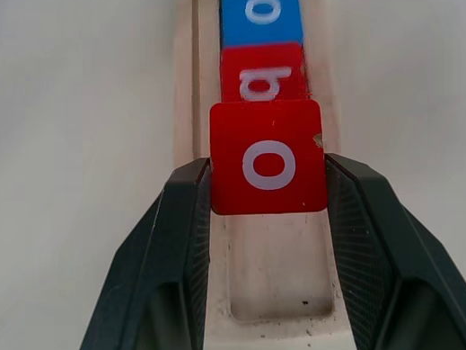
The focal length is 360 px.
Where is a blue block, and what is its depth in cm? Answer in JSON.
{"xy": [261, 13], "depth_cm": 12.8}
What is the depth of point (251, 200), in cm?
9.5
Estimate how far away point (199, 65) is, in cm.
13.9
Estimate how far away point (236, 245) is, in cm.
11.8
